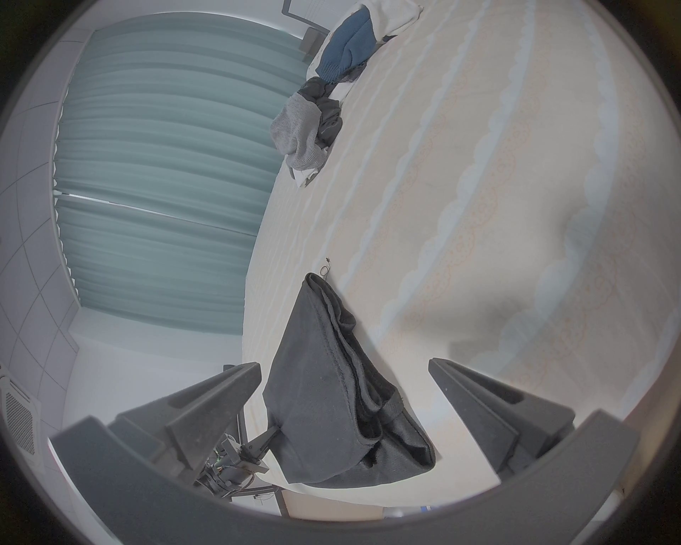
depth from camera for the spot at pixel (417, 217)
(in cm) Digits only.
Answer:
13.7
Can you tell me whether the spot at pixel (410, 177) or the spot at pixel (421, 420) is closer to the camera?
Answer:
spot at pixel (421, 420)
I'd like to know which is nearer the camera: the spot at pixel (332, 427) or the spot at pixel (339, 246).
Answer:
spot at pixel (332, 427)
Depth-wise, the spot at pixel (363, 232) or the spot at pixel (419, 174): which comes first?
Answer:
spot at pixel (419, 174)
